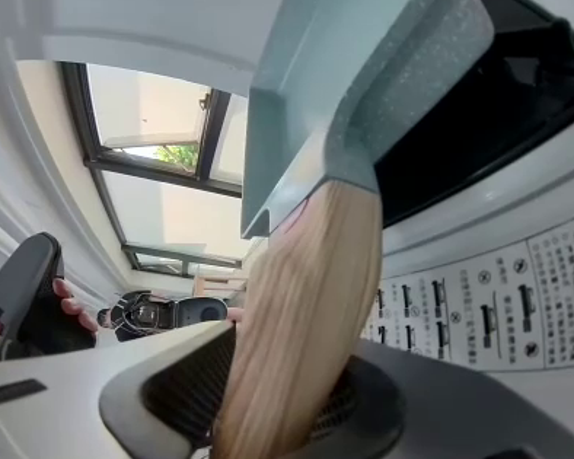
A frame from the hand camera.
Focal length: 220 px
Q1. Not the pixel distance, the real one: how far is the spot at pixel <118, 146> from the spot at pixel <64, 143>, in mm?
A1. Approximately 404 mm

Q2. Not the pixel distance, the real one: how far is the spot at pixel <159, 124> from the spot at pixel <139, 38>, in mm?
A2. Approximately 831 mm

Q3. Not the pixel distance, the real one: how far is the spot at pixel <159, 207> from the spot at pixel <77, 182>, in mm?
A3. Approximately 794 mm

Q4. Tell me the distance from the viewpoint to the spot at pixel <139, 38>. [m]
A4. Approximately 0.490 m

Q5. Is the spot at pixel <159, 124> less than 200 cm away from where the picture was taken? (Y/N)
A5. Y

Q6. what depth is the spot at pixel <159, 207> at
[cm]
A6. Approximately 188.7 cm

